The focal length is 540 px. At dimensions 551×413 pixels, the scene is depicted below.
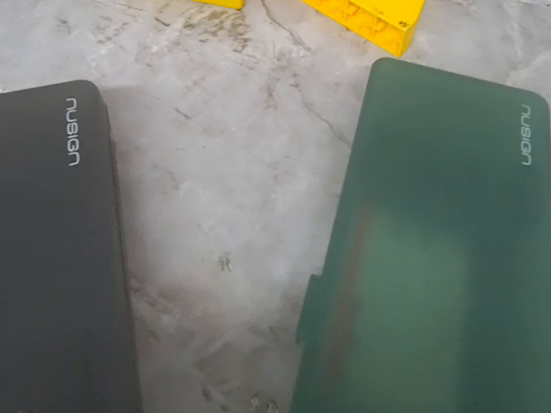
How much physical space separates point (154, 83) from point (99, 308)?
104 millimetres

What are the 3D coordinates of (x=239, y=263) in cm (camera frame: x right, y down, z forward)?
(-1.2, 1.7, 18.7)

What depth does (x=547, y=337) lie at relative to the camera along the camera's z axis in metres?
0.151

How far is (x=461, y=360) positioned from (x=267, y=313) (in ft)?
0.201

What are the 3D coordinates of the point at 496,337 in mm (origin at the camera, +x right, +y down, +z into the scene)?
(62, 33, 153)

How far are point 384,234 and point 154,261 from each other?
0.077 meters

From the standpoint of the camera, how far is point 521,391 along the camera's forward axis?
0.146 meters

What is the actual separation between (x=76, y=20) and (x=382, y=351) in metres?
0.191

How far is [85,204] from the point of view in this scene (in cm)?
16.8

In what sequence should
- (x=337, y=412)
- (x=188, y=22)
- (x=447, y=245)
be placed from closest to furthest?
1. (x=337, y=412)
2. (x=447, y=245)
3. (x=188, y=22)

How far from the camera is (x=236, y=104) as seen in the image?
8.73 inches

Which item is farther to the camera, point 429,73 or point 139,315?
point 429,73

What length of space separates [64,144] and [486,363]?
143 mm

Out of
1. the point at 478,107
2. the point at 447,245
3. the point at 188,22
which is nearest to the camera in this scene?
the point at 447,245

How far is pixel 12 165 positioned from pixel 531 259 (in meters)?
0.164

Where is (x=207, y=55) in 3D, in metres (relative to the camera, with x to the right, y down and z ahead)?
(-0.030, -0.064, 0.236)

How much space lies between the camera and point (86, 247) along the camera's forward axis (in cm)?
16.2

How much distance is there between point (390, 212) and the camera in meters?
0.172

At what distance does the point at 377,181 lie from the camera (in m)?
0.177

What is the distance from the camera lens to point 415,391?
5.80 inches

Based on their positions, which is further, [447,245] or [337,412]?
[447,245]

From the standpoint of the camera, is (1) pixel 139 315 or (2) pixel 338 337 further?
(1) pixel 139 315

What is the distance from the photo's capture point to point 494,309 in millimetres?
156
